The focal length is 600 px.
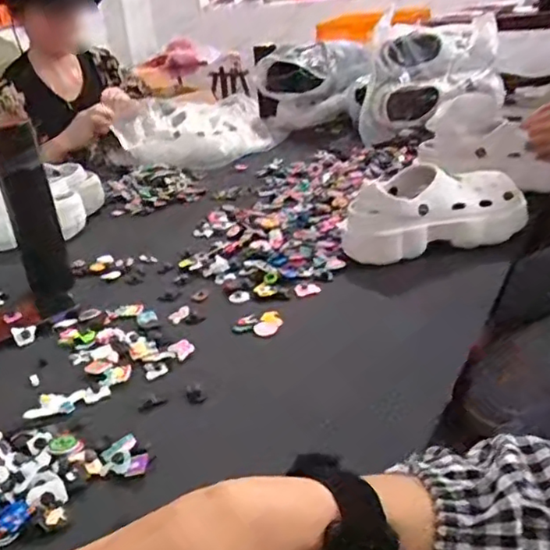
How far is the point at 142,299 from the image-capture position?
79.2 centimetres

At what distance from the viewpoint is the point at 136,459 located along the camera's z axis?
501mm

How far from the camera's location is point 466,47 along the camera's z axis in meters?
1.298

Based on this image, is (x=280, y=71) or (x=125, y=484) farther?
(x=280, y=71)

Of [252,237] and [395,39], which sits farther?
[395,39]

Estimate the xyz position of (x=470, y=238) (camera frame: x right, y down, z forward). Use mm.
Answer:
(261, -48, 850)

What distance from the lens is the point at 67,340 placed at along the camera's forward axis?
703 mm

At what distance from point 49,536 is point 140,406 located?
15.3 centimetres

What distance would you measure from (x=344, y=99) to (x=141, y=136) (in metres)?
0.480

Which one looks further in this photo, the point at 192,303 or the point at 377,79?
the point at 377,79

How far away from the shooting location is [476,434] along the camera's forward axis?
1.088 m

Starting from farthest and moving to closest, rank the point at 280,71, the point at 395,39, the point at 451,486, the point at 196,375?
1. the point at 280,71
2. the point at 395,39
3. the point at 196,375
4. the point at 451,486

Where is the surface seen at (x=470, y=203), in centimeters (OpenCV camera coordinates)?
(25.8, -9.4, 84.1)

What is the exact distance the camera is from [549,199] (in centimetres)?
106.2

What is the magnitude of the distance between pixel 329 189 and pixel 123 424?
27.00 inches

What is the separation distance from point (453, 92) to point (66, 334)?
91.7 cm

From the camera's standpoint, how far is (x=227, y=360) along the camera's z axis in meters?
0.650

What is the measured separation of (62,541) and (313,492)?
0.925ft

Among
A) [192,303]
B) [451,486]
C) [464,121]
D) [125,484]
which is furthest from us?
[464,121]

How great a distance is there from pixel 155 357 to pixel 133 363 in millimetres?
26

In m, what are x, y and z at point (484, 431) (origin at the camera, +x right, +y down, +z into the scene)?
(0.365, 0.275, 1.083)

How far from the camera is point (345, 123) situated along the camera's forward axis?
1504 mm

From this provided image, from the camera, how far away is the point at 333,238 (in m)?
0.899
